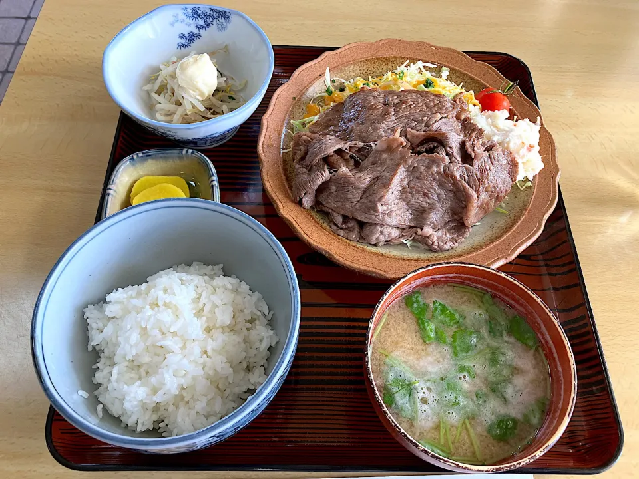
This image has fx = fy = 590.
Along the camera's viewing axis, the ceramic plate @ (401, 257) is 40.1 centimetres out.
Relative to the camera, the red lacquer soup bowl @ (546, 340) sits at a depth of 32.5 centimetres.
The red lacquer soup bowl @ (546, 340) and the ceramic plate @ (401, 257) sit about 11.1 centimetres from each other.
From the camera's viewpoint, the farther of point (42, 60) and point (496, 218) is point (42, 60).
